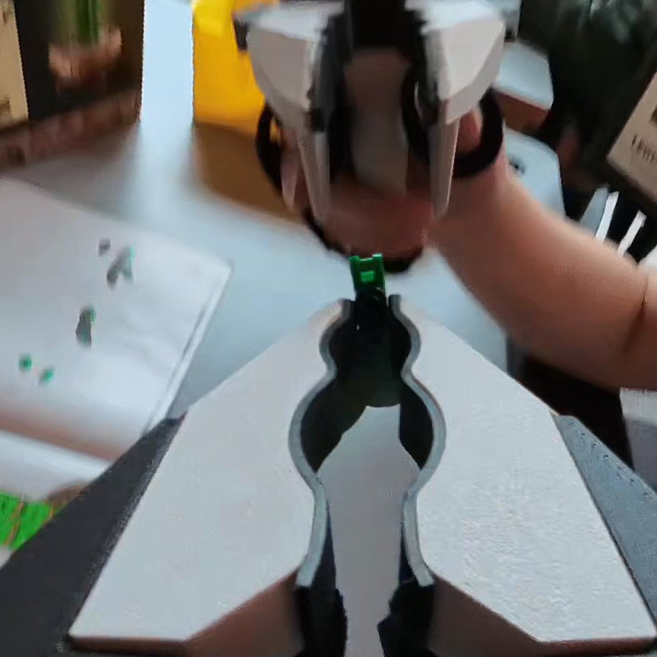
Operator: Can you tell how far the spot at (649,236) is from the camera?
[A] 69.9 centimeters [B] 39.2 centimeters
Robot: A
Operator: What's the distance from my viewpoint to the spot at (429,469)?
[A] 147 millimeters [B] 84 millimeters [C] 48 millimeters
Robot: B
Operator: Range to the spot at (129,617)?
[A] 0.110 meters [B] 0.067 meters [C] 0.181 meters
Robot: B
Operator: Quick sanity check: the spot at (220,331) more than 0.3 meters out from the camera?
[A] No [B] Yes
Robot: B
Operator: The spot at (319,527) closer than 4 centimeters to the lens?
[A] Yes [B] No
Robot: B
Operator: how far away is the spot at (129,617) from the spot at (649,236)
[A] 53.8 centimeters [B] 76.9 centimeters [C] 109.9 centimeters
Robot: B
